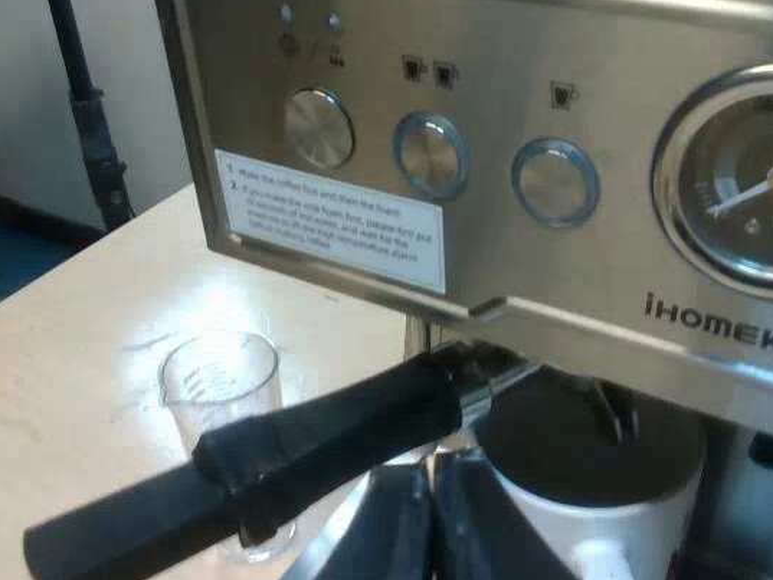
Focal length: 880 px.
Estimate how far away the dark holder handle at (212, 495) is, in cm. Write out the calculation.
True span ≈ 12.0 cm
Opposite edges: (29, 569), (466, 395)
Span in pixels = sqrt((466 - 29)^2 + (569 - 395)^2) = 470 px
Depth = focal length * true span / span in pixels = 880 * 12.0 / 470 = 22.5 cm
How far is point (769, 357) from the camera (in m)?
0.185
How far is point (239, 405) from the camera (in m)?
0.379
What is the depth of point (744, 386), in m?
0.192
